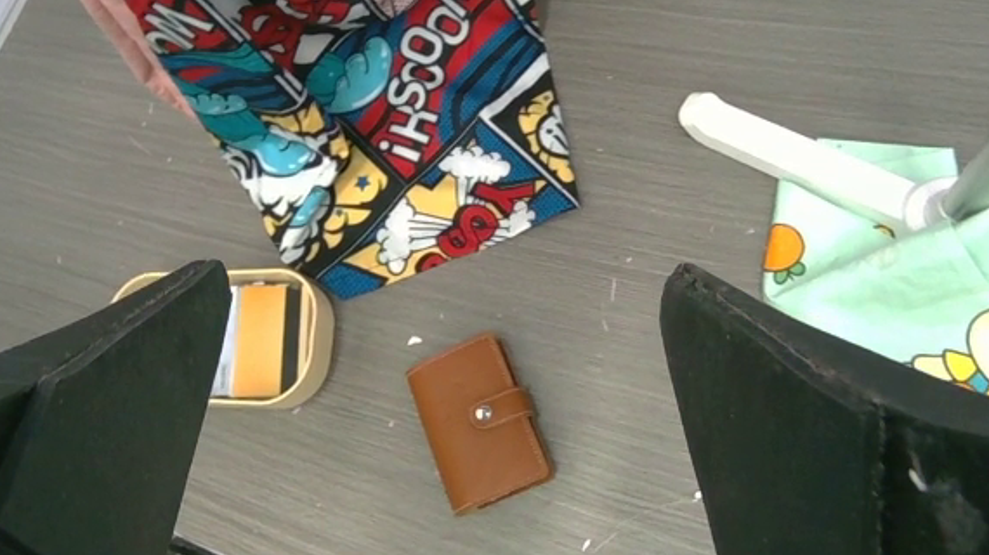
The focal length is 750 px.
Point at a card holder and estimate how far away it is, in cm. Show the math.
Location: (476, 406)
Opposite edges: (454, 348), (506, 497)
Span in the image = sqrt((506 - 454)**2 + (497 - 348)**2) = 158 px
Real span ~ 10.4 cm
Distance from the camera = focal length * real span / span in the image = 750 * 10.4 / 158 = 49.4 cm
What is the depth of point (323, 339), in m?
0.571
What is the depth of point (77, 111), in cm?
76.3
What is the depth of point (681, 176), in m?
0.557
